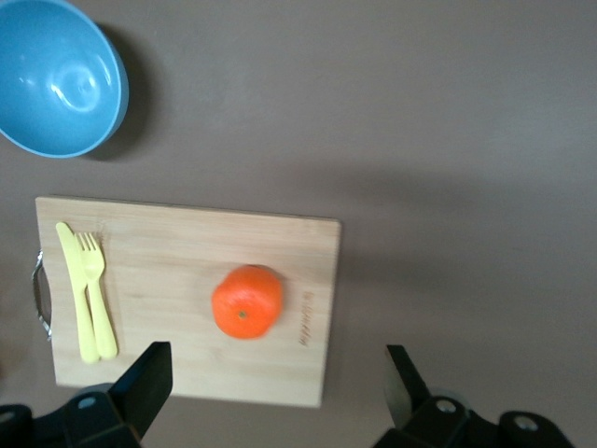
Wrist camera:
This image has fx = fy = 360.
Lateral avoidance of the orange at pixel (247, 299): which direction should the gripper move?
1: right
2: left

1: right

Horizontal centring check: should the wooden cutting board at pixel (169, 254) move left or right, with the camera held still?
1: left
2: right

2: right

